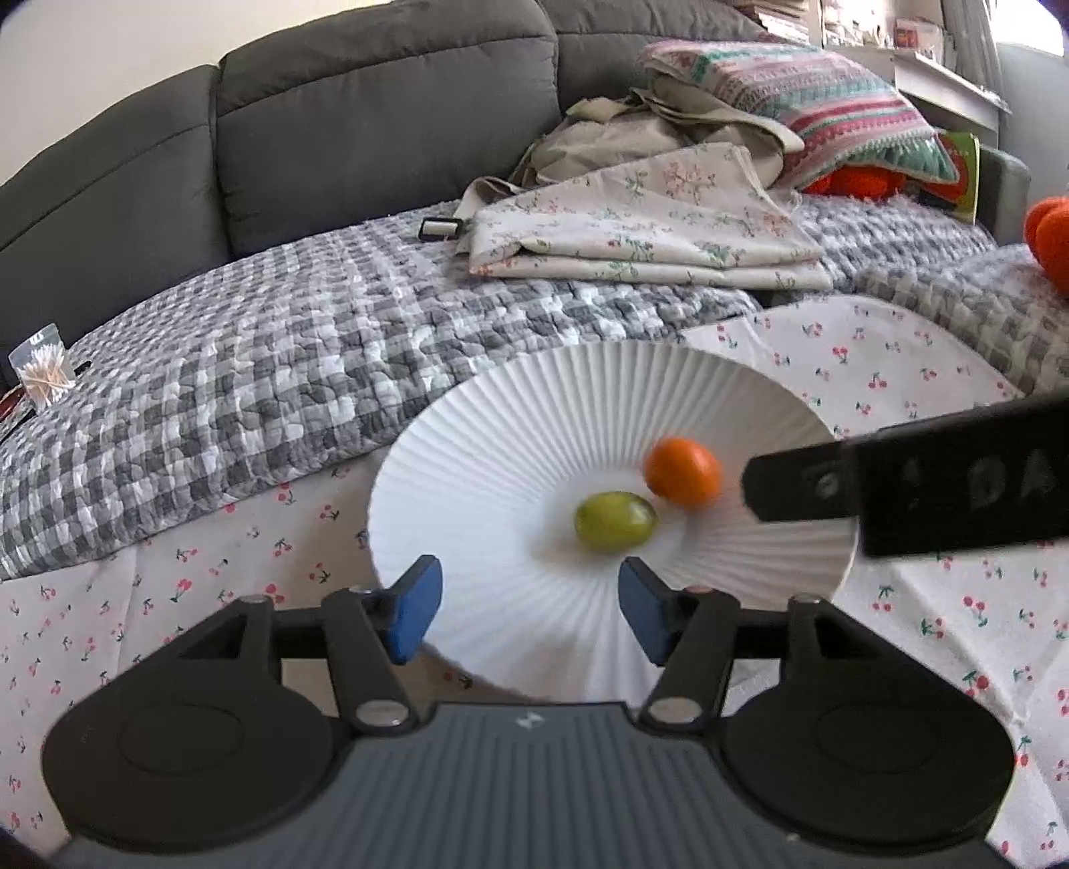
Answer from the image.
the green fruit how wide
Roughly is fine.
1 inch
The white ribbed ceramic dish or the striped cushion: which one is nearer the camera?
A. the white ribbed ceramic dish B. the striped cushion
A
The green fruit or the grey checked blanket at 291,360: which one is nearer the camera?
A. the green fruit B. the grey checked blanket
A
